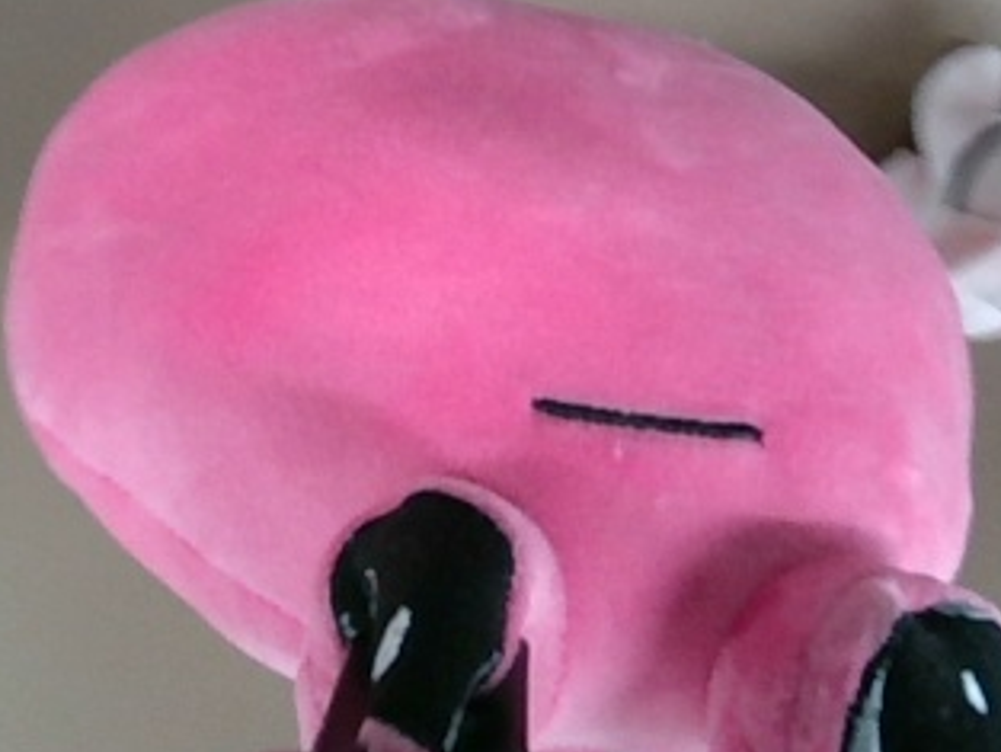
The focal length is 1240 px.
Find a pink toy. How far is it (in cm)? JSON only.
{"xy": [407, 280], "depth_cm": 18.1}
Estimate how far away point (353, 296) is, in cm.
18.1
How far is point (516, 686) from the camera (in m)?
0.144
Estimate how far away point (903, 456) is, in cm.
18.4
